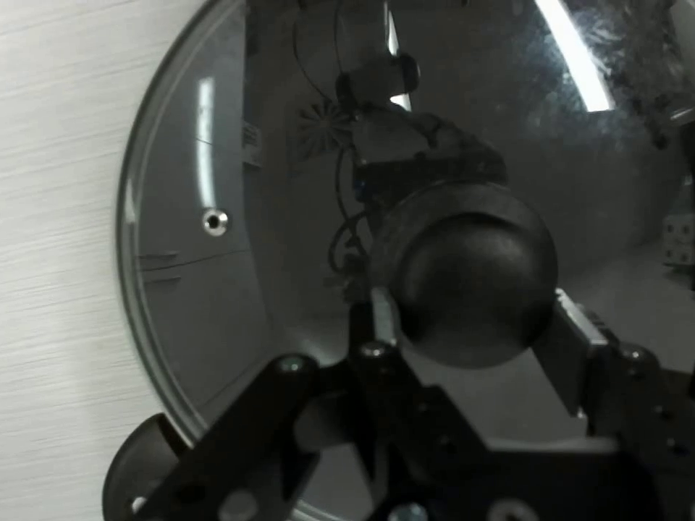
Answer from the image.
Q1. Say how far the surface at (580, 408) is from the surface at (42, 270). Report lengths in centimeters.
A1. approximately 32.1 cm

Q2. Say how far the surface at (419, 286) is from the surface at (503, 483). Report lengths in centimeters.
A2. approximately 8.0 cm

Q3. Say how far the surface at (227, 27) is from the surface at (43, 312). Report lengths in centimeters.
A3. approximately 23.7 cm

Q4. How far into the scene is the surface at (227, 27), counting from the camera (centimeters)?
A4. approximately 19.8 cm

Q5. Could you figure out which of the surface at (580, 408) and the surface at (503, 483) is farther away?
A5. the surface at (580, 408)

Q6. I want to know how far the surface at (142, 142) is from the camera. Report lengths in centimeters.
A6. approximately 21.0 cm

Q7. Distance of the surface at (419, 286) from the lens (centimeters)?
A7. approximately 15.3 cm

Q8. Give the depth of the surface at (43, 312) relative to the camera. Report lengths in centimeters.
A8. approximately 34.2 cm

